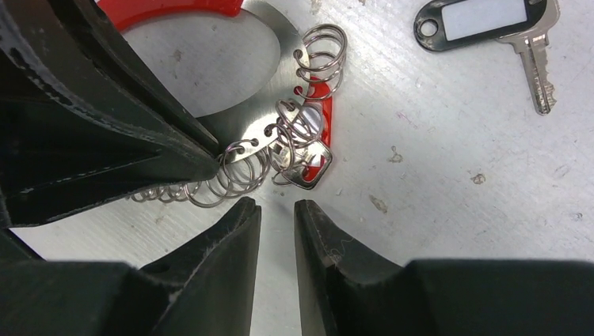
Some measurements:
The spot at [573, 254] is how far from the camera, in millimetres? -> 156 mm.
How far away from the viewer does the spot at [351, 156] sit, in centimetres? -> 16.3 cm.
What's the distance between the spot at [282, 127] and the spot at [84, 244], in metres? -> 0.139 m.
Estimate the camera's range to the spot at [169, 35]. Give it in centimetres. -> 16.5 cm.
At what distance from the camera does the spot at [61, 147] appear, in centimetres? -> 10.7 cm.
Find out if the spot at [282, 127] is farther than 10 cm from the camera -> Yes.
